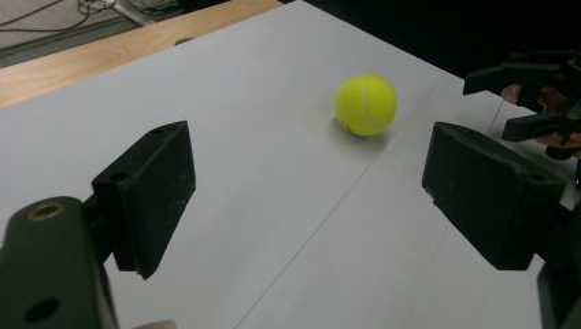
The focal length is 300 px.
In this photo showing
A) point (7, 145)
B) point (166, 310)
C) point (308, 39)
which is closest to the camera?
point (166, 310)

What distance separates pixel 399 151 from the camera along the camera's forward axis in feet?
1.114

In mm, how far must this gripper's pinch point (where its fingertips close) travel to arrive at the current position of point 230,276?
146

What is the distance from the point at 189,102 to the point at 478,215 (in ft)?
1.024

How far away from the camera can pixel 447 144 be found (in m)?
0.084

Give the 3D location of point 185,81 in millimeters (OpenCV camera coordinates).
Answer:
(-124, -99, 352)

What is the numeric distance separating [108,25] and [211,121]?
1828mm

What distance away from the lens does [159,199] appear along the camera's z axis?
0.080m

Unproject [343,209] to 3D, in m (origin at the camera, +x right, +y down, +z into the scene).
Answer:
(0.048, 0.041, 0.273)

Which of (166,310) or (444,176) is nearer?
(444,176)

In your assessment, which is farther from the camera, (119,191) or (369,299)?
(369,299)

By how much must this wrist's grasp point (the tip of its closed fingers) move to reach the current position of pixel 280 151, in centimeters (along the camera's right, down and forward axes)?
(-1.5, -0.9, 19.8)

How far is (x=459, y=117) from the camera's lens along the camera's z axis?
40.8cm

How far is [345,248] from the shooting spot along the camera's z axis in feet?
0.812

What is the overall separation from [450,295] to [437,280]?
13 millimetres

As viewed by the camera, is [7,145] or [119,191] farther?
[7,145]

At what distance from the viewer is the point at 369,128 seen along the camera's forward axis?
0.310m

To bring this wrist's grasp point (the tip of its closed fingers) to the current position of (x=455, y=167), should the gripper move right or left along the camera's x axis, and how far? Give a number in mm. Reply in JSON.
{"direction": "right", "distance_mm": 41}

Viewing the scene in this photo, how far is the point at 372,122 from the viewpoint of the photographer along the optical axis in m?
0.306

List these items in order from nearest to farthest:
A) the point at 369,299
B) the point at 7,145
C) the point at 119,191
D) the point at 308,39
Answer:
1. the point at 119,191
2. the point at 369,299
3. the point at 7,145
4. the point at 308,39

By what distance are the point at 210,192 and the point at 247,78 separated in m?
0.179

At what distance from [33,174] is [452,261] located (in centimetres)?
35.8

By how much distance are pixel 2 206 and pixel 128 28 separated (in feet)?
6.007

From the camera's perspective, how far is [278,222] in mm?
252

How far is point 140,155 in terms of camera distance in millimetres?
78

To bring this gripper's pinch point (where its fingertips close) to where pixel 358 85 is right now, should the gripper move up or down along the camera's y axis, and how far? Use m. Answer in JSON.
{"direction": "up", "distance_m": 0.076}

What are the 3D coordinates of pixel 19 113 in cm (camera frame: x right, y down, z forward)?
(-25.4, -4.9, 27.7)
